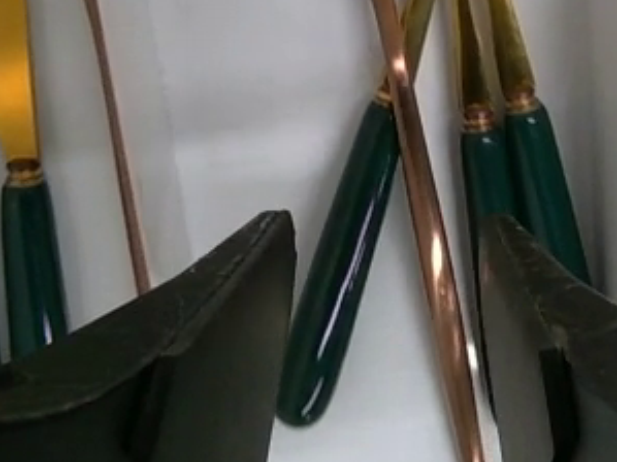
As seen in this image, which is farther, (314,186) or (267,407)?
(314,186)

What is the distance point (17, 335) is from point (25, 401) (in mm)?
124

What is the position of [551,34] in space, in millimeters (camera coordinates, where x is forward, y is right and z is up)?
(168, 53, 43)

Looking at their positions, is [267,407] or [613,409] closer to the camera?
[613,409]

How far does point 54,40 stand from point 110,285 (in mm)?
57

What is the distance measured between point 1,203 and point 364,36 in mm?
86

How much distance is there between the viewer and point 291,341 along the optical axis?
193mm

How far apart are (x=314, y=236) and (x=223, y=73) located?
0.043m

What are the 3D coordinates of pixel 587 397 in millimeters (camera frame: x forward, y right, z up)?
(66, 23, -14)

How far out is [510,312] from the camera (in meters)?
0.103

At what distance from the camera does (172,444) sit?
0.275ft

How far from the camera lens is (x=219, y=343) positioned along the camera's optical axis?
0.332ft

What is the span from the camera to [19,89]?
0.175 m

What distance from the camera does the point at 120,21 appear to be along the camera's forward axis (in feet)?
0.560

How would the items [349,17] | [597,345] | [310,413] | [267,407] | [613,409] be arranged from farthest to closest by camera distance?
1. [310,413]
2. [349,17]
3. [267,407]
4. [597,345]
5. [613,409]

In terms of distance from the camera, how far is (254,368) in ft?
0.401

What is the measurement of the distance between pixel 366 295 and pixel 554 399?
4.83 inches

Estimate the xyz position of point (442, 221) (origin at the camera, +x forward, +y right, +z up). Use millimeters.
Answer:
(182, 30, 2)

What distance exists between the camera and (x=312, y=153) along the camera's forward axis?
0.605ft

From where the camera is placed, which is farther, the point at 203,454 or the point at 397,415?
the point at 397,415

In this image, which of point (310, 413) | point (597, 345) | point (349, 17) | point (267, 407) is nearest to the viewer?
point (597, 345)

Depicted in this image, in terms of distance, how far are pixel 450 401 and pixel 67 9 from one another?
12.5 cm

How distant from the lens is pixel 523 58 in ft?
0.545
